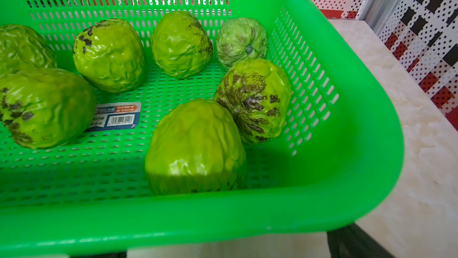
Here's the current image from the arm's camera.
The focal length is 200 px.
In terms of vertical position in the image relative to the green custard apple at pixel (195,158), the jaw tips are further down.
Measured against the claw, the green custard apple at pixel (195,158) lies left.
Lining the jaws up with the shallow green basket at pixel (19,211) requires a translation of 2.7 inches left and 1.2 inches up.
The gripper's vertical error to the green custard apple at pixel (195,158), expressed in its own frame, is 0.7 inches up.
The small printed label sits 6.6 inches from the gripper's fingertips.
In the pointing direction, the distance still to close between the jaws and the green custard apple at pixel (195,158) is 1.0 inches.
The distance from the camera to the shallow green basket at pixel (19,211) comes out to 2.7 inches.
